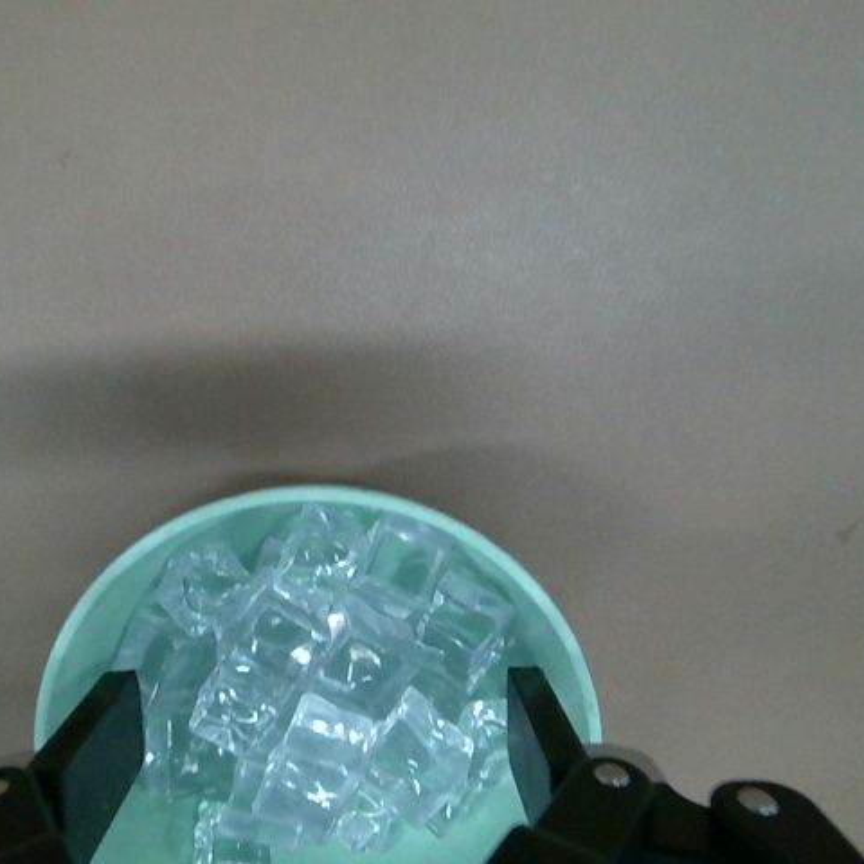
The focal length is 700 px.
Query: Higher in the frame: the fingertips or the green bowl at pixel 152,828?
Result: The fingertips
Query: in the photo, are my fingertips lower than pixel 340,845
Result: No
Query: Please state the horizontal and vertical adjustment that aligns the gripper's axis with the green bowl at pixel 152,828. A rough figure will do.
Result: 2 inches to the left, 2 inches down
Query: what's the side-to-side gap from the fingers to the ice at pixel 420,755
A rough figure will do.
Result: 1 inch to the right
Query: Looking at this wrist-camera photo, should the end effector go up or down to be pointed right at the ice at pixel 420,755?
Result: Down
